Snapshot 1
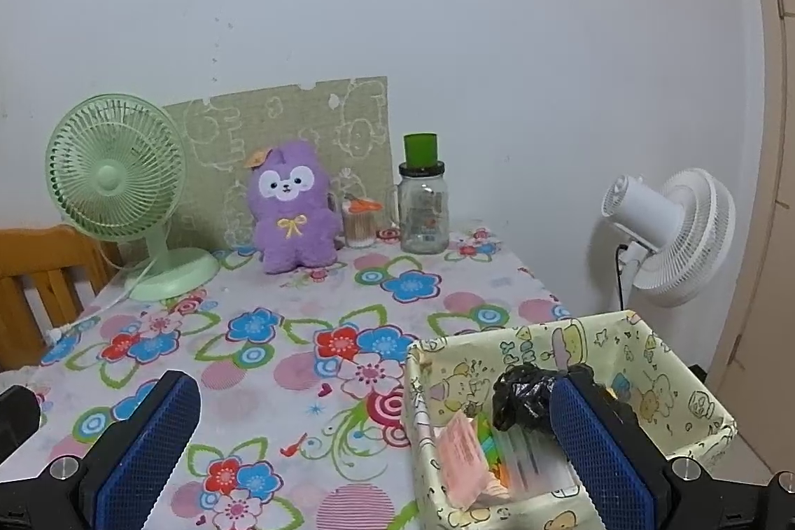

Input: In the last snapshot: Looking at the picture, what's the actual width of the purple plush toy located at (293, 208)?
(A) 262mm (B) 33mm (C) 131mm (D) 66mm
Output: C
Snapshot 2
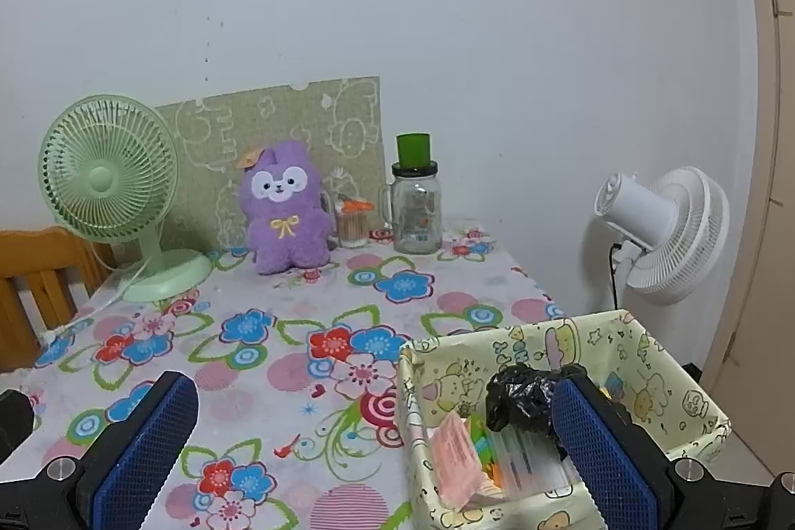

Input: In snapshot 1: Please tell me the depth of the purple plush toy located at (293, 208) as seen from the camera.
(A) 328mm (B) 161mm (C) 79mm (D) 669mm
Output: D
